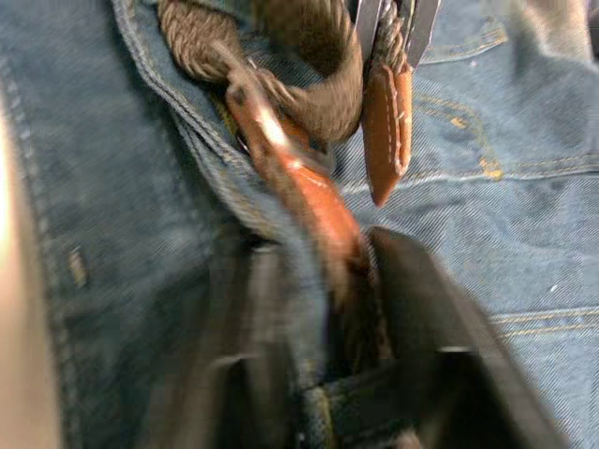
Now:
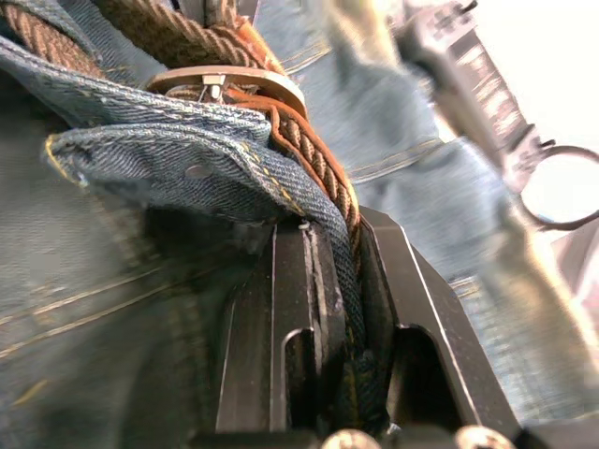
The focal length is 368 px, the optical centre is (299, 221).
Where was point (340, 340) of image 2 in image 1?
on the gripper
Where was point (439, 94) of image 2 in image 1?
out of view
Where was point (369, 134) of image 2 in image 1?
[540, 132]
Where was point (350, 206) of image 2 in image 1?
moved
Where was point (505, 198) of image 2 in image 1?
out of view
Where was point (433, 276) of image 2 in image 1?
on the gripper
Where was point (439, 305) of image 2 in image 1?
on the gripper
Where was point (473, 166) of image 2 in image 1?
out of view
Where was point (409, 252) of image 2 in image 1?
on the gripper
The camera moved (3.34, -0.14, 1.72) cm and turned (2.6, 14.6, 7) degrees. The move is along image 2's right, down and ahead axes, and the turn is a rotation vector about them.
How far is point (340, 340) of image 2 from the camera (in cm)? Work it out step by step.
Match in image 1: it moves with the camera, so can't triangulate
Estimated depth ≈ 6.4 cm
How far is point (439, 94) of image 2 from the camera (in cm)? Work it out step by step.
Match in image 1: out of view, so can't triangulate
Estimated depth ≈ 33.7 cm
